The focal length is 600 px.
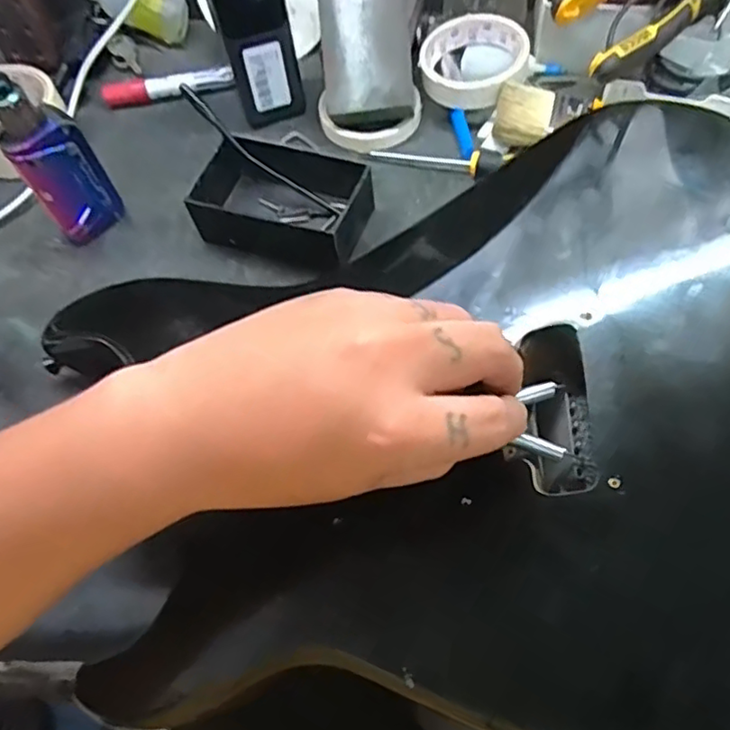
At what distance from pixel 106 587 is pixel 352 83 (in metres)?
0.435

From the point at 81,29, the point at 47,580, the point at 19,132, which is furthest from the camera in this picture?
the point at 81,29

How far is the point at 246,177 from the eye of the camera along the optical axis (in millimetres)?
550

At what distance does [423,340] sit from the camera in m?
0.219

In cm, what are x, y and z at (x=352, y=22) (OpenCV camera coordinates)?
(-0.5, -26.9, 55.1)

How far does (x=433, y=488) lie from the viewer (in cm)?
33.6

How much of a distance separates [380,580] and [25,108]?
39.0cm

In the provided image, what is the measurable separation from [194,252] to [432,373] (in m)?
0.353

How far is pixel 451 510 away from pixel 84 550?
185mm

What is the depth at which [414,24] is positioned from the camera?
0.613m

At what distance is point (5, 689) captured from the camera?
95.2 cm

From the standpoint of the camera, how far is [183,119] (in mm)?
599

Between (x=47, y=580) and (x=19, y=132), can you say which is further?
(x=19, y=132)

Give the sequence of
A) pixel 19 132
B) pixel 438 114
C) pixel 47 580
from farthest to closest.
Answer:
pixel 438 114, pixel 19 132, pixel 47 580

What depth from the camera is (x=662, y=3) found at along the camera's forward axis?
51.6 cm

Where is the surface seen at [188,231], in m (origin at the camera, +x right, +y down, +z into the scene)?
(-0.139, -0.100, 0.531)

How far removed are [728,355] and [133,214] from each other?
0.469m

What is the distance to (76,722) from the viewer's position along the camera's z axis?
98.9 centimetres

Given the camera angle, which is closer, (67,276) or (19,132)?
(19,132)

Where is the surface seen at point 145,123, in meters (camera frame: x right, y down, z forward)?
(-0.190, -0.204, 0.604)

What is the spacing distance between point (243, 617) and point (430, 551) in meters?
0.112

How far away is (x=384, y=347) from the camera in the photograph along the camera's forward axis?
0.703 ft
